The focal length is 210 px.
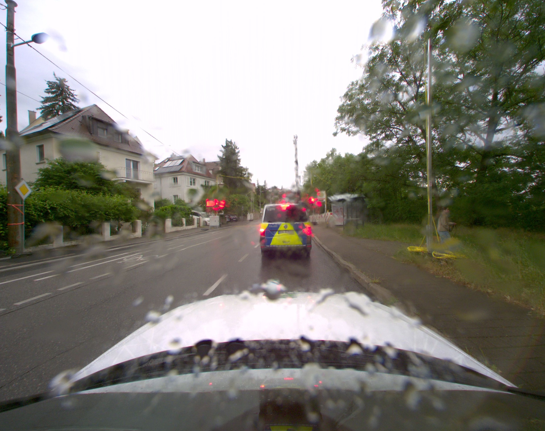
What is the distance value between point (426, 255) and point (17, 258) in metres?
12.8

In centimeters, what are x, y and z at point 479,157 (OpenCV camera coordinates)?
(1302, -356, 1263)

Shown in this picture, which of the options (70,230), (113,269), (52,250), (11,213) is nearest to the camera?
(113,269)

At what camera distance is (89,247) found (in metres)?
9.97

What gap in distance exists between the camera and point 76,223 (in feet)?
33.9

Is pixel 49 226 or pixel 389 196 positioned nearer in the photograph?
pixel 49 226

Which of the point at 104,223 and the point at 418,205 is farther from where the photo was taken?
the point at 418,205

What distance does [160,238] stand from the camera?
46.6 feet

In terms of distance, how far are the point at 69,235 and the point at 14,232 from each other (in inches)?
97.1

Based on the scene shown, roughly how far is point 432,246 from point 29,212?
46.9ft

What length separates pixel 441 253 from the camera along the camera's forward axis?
14.5 feet

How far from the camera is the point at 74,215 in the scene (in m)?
10.2

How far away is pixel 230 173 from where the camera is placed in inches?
1748

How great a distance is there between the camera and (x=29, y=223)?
28.0 feet

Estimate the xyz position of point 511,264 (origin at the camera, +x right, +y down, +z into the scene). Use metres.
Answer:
(4.57, 0.93, 3.86)

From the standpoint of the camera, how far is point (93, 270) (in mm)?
5811

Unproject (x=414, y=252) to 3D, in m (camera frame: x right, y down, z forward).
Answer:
(3.73, 0.96, 5.33)

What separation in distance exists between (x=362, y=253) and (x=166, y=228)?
16.3m

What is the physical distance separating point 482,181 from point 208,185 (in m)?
38.9

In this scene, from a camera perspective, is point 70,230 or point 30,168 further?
point 30,168

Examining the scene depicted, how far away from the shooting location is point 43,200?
9.20 m

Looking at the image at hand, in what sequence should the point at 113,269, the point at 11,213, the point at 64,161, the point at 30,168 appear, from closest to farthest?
the point at 113,269 < the point at 11,213 < the point at 64,161 < the point at 30,168

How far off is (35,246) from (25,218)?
1.25 metres
